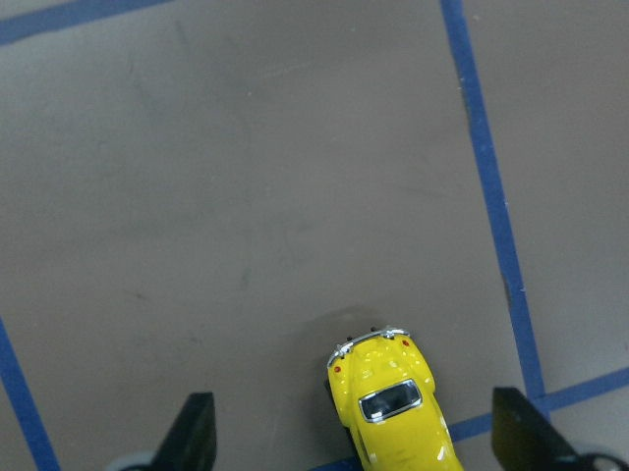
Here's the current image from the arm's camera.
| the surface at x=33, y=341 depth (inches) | 8.1 |
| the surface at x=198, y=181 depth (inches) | 8.0 |
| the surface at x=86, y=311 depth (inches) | 8.1 |
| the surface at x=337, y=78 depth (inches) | 8.1 |
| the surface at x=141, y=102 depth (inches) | 7.8 |
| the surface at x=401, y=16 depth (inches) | 8.0 |
